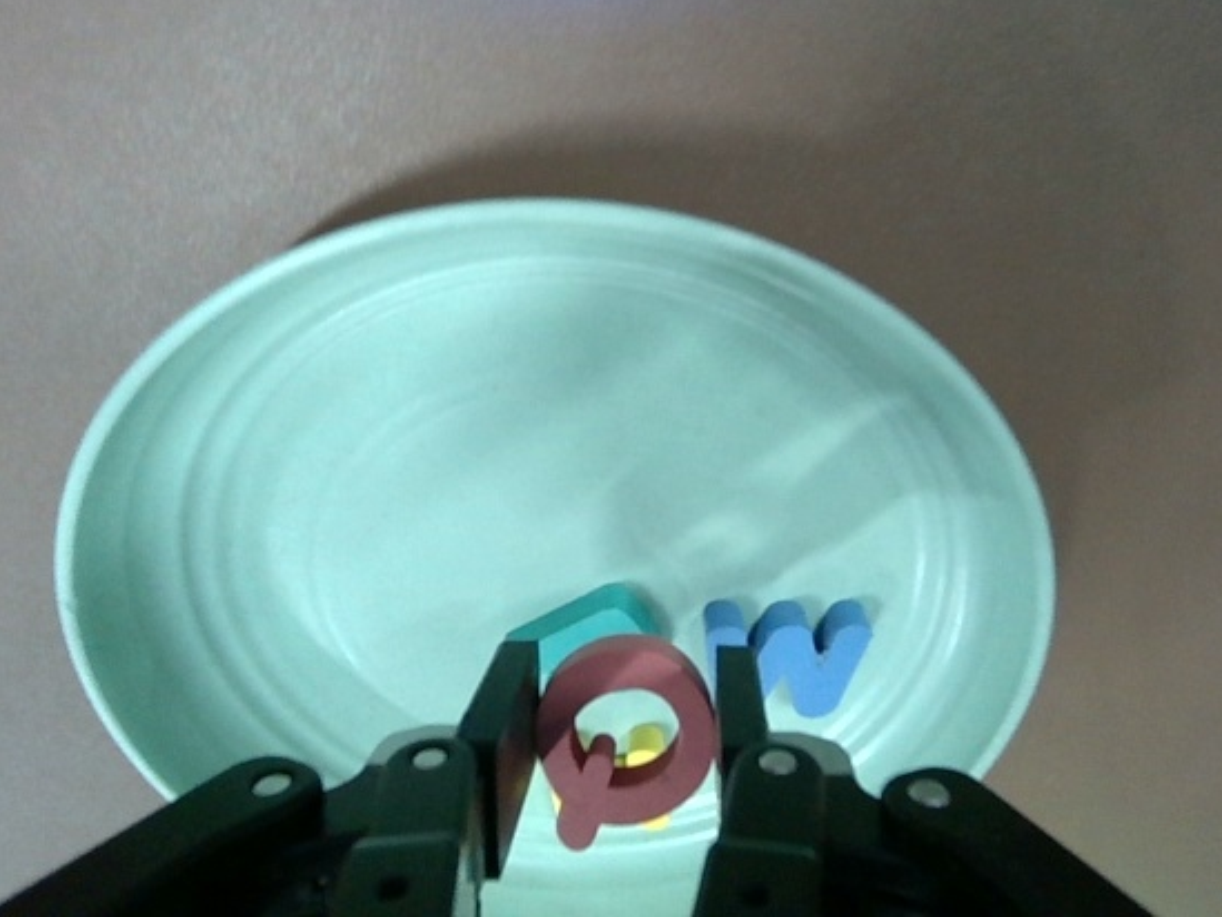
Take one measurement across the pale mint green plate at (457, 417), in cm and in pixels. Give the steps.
Real size ≈ 17.5 cm
Edges: (62, 499), (1035, 493)
Apparent size = √((1035 - 62)² + (499 - 493)²) = 973 px
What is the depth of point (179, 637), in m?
0.191
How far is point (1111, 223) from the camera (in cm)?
16.6
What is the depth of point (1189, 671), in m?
0.224
